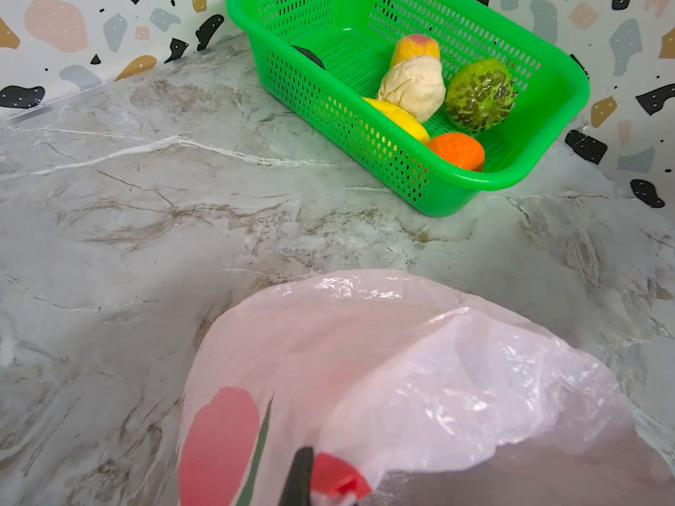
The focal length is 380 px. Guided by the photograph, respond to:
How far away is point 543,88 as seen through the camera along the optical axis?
0.465 metres

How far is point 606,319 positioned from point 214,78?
0.520m

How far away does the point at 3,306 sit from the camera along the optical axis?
12.00 inches

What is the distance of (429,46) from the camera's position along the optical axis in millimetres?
478

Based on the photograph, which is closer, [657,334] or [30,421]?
[30,421]

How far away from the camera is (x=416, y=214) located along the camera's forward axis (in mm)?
425

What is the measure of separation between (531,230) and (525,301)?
3.58 inches

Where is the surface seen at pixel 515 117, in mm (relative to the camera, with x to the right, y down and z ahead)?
(226, -161, 496)

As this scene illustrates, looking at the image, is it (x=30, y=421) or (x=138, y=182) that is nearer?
(x=30, y=421)

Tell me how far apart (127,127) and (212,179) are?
12.2 centimetres

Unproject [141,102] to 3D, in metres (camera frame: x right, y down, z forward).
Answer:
(-0.236, -0.168, 0.448)

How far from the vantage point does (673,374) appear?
374 millimetres

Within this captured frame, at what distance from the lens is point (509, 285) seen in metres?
0.396

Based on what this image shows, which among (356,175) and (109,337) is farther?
(356,175)

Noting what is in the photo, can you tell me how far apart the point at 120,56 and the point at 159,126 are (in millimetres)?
128

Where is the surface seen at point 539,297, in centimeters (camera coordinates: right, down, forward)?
(20.4, 4.3, 39.5)

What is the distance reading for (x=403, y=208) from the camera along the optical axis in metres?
0.427

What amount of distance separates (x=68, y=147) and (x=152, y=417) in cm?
29.2

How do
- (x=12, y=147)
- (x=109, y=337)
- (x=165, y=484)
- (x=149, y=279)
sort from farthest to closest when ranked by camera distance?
(x=12, y=147) → (x=149, y=279) → (x=109, y=337) → (x=165, y=484)

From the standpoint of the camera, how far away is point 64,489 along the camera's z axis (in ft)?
0.824

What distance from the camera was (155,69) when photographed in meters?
0.495

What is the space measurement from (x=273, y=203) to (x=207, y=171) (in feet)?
0.266

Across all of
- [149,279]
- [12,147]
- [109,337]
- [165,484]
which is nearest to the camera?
[165,484]
